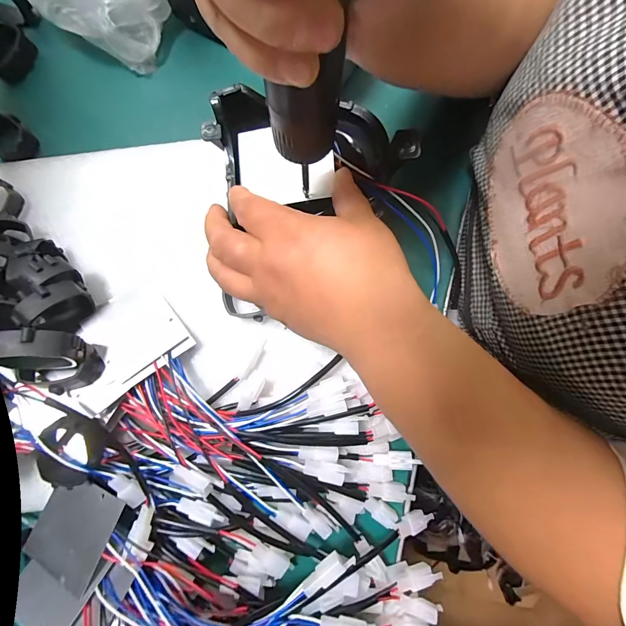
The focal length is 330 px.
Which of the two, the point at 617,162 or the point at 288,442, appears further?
the point at 288,442

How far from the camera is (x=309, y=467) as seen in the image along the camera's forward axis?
23.9 cm

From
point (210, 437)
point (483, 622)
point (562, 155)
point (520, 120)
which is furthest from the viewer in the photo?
point (483, 622)

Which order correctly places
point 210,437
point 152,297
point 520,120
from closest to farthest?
point 520,120
point 210,437
point 152,297

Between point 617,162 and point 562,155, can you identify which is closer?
point 617,162

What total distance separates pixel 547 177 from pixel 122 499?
1.151ft

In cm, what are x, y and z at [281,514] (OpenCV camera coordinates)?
(-2.3, 15.0, 24.5)

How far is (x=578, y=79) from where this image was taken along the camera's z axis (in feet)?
0.54

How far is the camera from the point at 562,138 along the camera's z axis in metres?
0.18

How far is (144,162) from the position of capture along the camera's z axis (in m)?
0.30

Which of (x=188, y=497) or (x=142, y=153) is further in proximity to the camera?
(x=142, y=153)

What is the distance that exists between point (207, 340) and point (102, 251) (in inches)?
5.14

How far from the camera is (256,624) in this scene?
0.21 m

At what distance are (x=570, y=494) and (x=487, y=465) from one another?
4.2cm

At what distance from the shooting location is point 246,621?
20.8 centimetres

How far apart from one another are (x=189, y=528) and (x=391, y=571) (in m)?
0.15

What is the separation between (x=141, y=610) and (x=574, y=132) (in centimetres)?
39.1

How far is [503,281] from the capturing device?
0.742ft

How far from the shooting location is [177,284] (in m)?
0.28

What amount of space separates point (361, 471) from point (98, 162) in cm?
35.5

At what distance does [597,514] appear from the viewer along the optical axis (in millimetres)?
161

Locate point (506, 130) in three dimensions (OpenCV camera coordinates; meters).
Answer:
(0.128, -0.121, 0.218)

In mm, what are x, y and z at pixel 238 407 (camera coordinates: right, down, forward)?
(-59, 75, 262)
